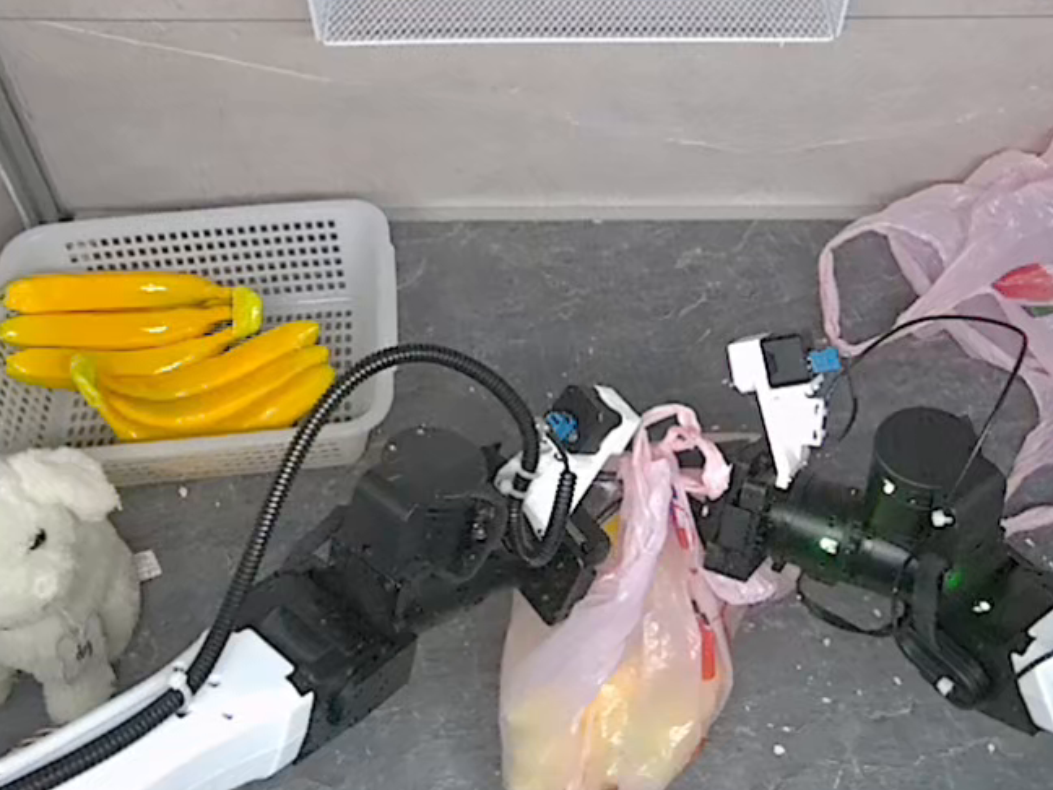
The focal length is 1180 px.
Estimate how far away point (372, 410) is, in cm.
95.8
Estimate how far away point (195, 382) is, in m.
1.05
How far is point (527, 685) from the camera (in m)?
0.77
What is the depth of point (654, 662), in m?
0.77
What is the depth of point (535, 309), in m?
1.15
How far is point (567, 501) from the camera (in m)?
0.63
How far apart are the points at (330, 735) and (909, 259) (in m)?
0.76
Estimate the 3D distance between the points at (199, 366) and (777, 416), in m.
0.57
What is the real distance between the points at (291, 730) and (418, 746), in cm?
34.3
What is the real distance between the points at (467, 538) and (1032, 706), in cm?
30.7
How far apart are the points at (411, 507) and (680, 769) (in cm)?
33.6
